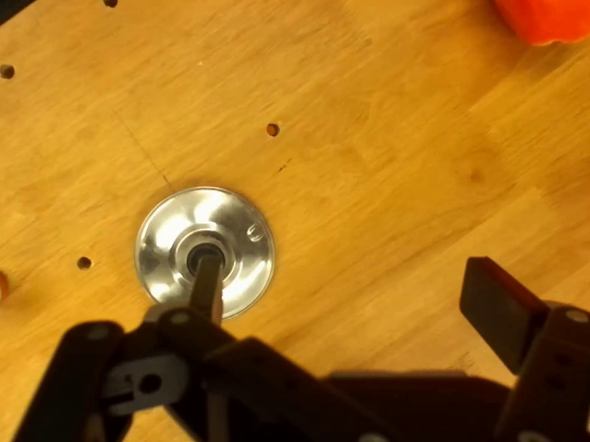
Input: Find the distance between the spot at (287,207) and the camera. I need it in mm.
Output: 319 mm.
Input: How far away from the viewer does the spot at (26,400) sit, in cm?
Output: 30.7 cm.
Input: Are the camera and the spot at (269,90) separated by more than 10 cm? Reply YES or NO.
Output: YES.
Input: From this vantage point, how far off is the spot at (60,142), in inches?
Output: 11.4 in.
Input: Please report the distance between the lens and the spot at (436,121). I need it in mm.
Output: 328 mm.
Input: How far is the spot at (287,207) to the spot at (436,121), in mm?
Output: 121 mm.
